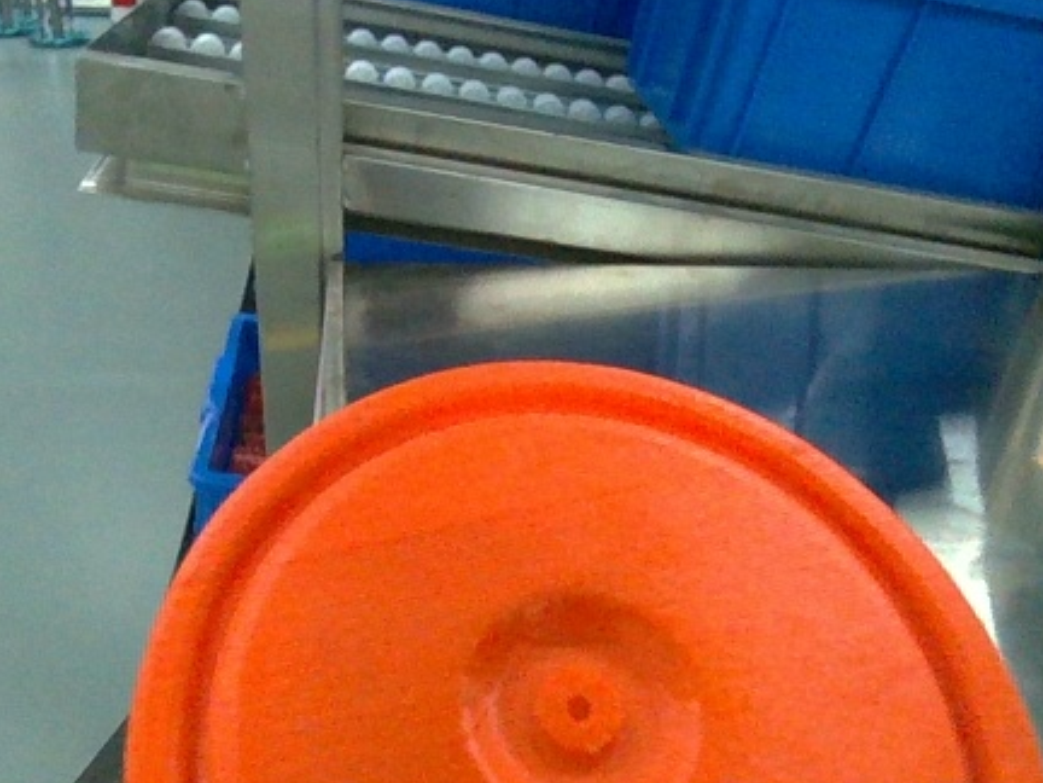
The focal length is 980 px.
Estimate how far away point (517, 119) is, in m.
0.90
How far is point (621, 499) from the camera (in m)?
0.07
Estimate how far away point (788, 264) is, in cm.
74.5
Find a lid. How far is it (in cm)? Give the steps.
Position in the image: (551, 663)
Edge pixels: (146, 665), (1000, 665)
Apparent size = 1000 - 146 = 854 px
Actual size ≈ 6.0 cm
Depth = focal length * actual size / apparent size = 980 * 6.0 / 854 = 6.9 cm
